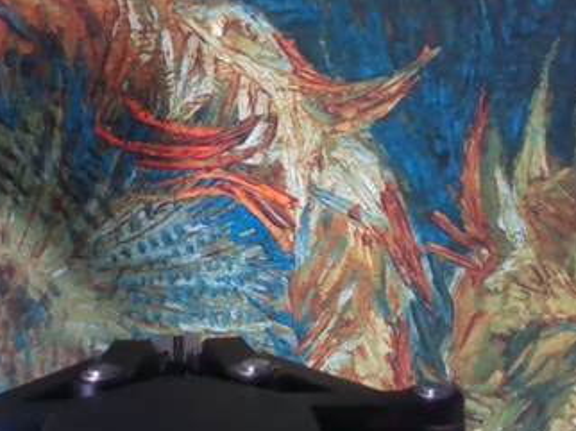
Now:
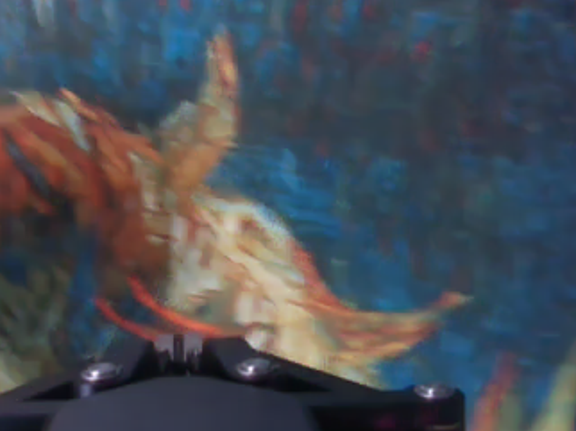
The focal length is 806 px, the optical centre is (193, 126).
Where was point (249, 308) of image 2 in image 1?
[246, 103]
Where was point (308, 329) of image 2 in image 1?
[303, 111]
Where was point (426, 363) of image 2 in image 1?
[413, 117]
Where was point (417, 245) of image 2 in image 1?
[390, 12]
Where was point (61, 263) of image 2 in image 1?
[55, 98]
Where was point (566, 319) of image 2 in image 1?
[529, 50]
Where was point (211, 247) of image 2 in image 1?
[202, 53]
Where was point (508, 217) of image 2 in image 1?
out of view
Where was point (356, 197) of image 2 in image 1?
out of view
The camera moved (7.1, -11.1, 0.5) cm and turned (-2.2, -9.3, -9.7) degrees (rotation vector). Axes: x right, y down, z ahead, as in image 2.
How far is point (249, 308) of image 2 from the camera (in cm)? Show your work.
Match in image 1: (246, 103)
Lens distortion: small
Without the rotation = (246, 103) rotated by (2.2, 9.3, 9.7) degrees = (385, 92)
Shift in y = 92 − 308 = -216 px
Pixels from centre = 92 − 126 = -34 px
Depth = (focal length × move down − pixels from centre × move ahead) ÷ shift = (806 × (-11.1) − (-34) × 0.5) ÷ (-216) = (-8946.6 − (-17)) ÷ (-216) = -8929.6 ÷ (-216) = 41.3 cm
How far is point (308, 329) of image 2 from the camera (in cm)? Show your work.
Match in image 1: (303, 111)
Lens distortion: small
Without the rotation = (303, 111) rotated by (2.2, 9.3, 9.7) degrees = (444, 110)
Shift in y = 110 − 329 = -219 px
Pixels from centre = 110 − 126 = -16 px
Depth = (focal length × move down − pixels from centre × move ahead) ÷ shift = (806 × (-11.1) − (-16) × 0.5) ÷ (-219) = (-8946.6 − (-8)) ÷ (-219) = -8938.6 ÷ (-219) = 40.8 cm
